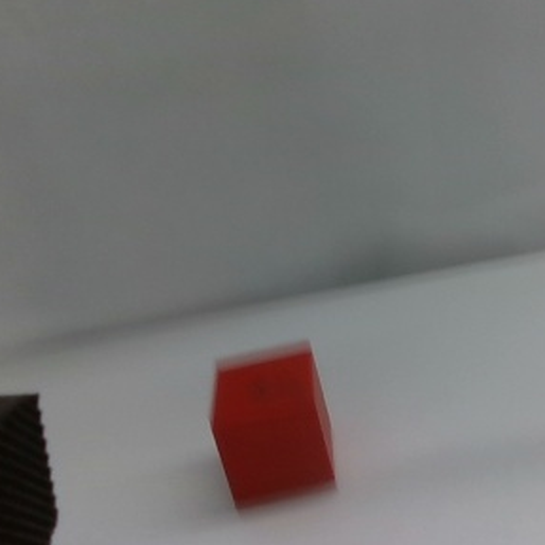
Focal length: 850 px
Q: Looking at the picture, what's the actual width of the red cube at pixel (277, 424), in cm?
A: 5.3 cm.
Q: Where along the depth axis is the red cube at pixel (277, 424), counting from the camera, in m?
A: 0.397 m.
